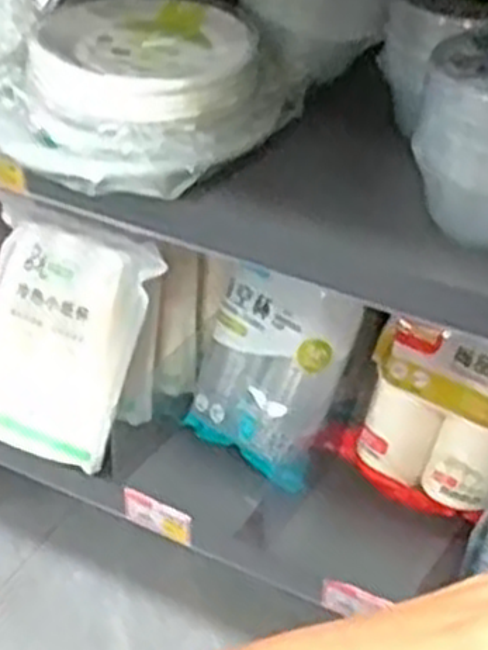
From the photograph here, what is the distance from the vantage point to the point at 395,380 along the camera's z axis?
922 mm

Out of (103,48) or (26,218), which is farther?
(26,218)

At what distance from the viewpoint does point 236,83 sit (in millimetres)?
820

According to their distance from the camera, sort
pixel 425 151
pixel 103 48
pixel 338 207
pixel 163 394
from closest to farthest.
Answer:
1. pixel 425 151
2. pixel 103 48
3. pixel 338 207
4. pixel 163 394

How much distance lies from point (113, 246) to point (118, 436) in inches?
7.42

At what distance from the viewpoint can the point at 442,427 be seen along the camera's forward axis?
0.921 meters

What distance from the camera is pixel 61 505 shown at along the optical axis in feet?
3.753

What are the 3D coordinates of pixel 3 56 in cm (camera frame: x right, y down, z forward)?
(-20.0, -21.9, 88.1)

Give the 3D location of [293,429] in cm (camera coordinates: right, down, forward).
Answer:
(4.6, 9.9, 97.0)

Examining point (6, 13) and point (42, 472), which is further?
point (42, 472)

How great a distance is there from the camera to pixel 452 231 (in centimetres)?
78.3

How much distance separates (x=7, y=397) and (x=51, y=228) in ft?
0.536

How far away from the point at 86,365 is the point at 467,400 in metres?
0.342

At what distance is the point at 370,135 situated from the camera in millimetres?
927

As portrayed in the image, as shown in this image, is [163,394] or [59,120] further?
[163,394]

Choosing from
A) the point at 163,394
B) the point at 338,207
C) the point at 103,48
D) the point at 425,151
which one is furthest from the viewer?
the point at 163,394

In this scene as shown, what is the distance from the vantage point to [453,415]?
2.999ft

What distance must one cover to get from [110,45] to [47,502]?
52.8cm

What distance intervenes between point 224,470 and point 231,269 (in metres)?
0.208

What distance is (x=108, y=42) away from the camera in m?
0.854

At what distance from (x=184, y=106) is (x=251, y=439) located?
32.9 cm

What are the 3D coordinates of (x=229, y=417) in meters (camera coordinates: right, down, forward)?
(-0.014, 0.090, 0.997)

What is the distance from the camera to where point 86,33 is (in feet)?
2.801
